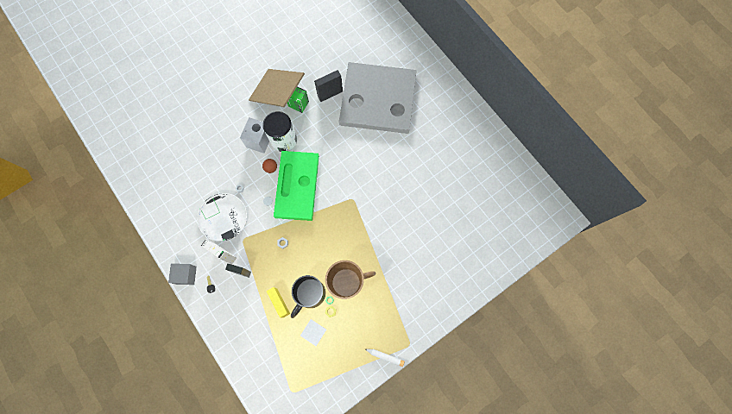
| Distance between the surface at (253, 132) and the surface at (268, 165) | 94 millimeters |
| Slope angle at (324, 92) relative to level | 90° |
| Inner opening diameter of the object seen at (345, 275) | 85 millimeters |
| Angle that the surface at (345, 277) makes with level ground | 0° |
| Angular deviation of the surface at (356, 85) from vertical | 90° |
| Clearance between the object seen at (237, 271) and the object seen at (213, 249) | 15 millimeters |
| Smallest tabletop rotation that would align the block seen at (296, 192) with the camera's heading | 5° |
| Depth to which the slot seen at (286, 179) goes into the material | 15 millimeters |
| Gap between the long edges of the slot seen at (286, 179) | 23 millimeters |
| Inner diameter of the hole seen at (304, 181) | 32 millimeters |
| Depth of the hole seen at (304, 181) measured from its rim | 11 millimeters |
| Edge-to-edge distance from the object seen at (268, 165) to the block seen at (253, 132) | 29 millimeters |
